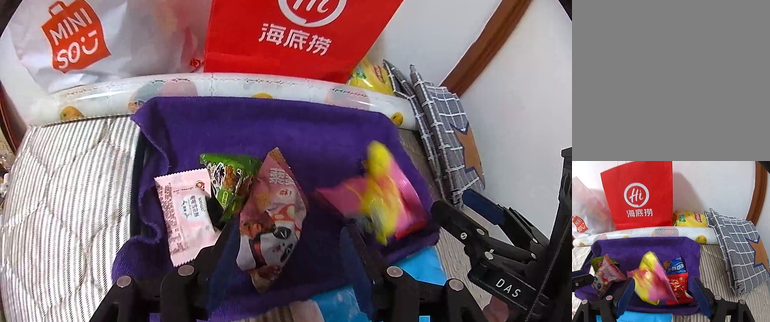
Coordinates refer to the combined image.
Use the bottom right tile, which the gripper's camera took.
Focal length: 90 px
Q1. At what distance from the camera does the purple towel at (635, 249) appear?
A1. ~28.3 cm.

Q2. At what distance from the camera does the spot at pixel (657, 319) appear?
A2. ~10.5 cm.

Q3. At what distance from the camera does the blurred pink-and-yellow chip bag at (651, 278) appear?
A3. ~15.4 cm.

Q4. At what distance from the camera does the spot at pixel (602, 204) appear?
A4. ~29.7 cm.

Q5. At what distance from the camera does the spot at pixel (673, 315) appear?
A5. ~15.1 cm.

Q6. At what distance from the camera does the spot at pixel (609, 281) appear?
A6. ~16.6 cm.

